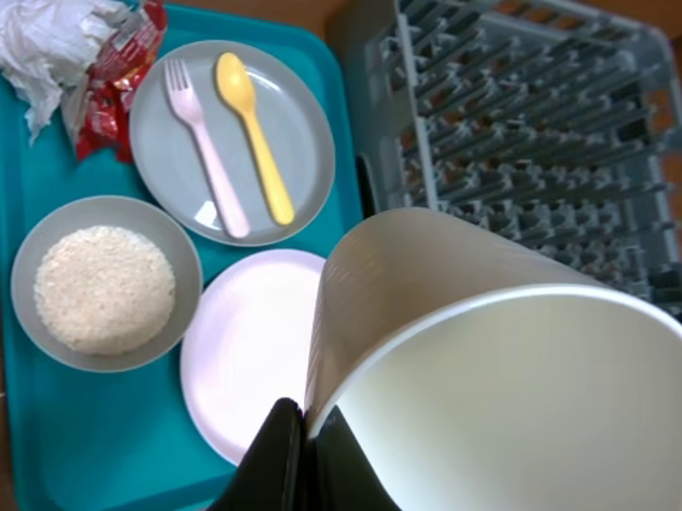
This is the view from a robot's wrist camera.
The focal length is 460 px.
Pixel (368, 26) appears at a camera distance of 0.440 metres.
The image puts pixel (516, 29) at a depth of 0.571 metres.
The distance between the camera and pixel (631, 256) comes out to 0.691 metres.
The direct distance between pixel (368, 26) and pixel (452, 474) works out to 0.418 metres.
Between pixel (183, 168) and pixel (452, 474), the object deeper in the scene is pixel (183, 168).
Pixel (47, 207) is at a depth of 0.325 metres.
Measured in 3D, the distance from pixel (588, 134) to pixel (47, 207) is 0.679 metres.
By my estimate, pixel (588, 134) is 0.676 metres from the camera.
